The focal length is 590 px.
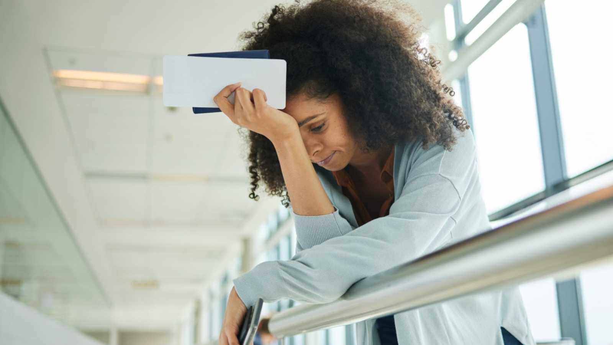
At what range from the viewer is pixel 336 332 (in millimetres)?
7016

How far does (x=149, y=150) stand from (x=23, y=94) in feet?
5.38

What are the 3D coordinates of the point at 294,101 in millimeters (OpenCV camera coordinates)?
(-27, -160, 1332)

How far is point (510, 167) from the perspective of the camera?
12.9 feet

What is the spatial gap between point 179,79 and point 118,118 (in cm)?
553

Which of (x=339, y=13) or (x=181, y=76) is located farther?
(x=339, y=13)

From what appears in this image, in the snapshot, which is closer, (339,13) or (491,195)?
(339,13)

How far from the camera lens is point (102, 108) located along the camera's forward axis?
617 centimetres

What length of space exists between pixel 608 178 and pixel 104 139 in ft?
18.1

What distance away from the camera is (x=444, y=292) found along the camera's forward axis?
20.2 inches

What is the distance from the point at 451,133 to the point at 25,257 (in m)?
5.30

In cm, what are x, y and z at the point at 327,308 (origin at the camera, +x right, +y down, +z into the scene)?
(3, 17, 75)

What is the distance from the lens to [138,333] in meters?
26.4

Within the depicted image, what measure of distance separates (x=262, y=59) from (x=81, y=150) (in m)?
6.58

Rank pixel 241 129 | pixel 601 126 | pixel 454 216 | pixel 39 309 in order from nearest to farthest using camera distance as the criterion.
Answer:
pixel 454 216 < pixel 241 129 < pixel 601 126 < pixel 39 309

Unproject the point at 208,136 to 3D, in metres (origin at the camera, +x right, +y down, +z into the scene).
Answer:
(-1.12, -0.41, 6.78)

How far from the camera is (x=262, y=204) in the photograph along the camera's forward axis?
9109 millimetres

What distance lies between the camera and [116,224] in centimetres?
1022

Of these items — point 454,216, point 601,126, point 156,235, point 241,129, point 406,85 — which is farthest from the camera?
point 156,235

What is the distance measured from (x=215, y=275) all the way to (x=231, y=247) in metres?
3.15

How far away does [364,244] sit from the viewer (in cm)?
89

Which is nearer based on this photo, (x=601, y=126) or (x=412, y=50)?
(x=412, y=50)

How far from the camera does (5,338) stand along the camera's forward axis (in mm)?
4613
